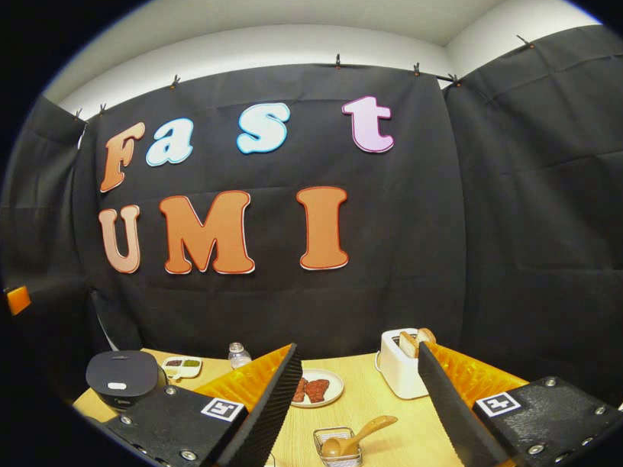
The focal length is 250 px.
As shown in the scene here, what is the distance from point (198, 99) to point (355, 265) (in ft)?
3.265

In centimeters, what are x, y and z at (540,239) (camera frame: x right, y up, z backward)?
(67.4, -1.6, -49.1)

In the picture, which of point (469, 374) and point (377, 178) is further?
point (377, 178)

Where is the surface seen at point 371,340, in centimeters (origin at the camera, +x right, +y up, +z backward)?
(21.6, -47.1, -84.2)

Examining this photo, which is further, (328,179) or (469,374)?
(328,179)

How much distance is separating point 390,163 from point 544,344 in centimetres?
90.3

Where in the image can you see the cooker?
(124, 376)

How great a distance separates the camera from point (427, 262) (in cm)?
82.2

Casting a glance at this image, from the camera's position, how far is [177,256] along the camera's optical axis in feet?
2.618

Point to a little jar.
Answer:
(238, 355)

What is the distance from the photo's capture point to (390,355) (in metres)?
0.535

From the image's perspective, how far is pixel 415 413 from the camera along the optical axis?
391 millimetres

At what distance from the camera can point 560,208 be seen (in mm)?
420

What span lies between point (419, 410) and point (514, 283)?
544mm

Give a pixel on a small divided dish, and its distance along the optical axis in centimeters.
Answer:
(183, 368), 66.2 centimeters

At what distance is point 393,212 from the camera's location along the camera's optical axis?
0.834 metres

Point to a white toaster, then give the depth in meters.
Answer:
(402, 362), 0.459 meters

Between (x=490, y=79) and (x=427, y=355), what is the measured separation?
1.121 metres

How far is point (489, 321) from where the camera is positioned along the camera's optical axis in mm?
652

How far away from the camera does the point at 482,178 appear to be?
73.2 centimetres

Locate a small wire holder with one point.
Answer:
(339,461)
